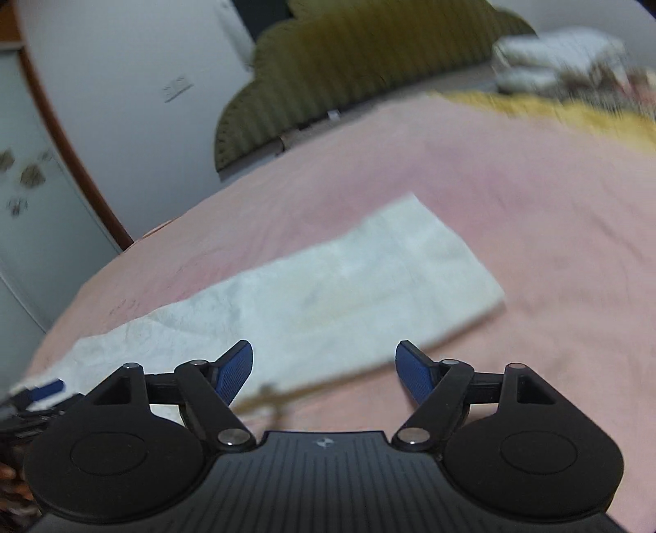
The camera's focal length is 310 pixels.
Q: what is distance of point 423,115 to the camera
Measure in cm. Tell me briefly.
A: It's 63.8 centimetres away.
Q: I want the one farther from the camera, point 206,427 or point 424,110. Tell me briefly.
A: The farther one is point 424,110.
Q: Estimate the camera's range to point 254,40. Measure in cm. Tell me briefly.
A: I'd estimate 118.3 centimetres.
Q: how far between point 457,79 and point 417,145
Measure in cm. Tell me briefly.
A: 131.8 centimetres
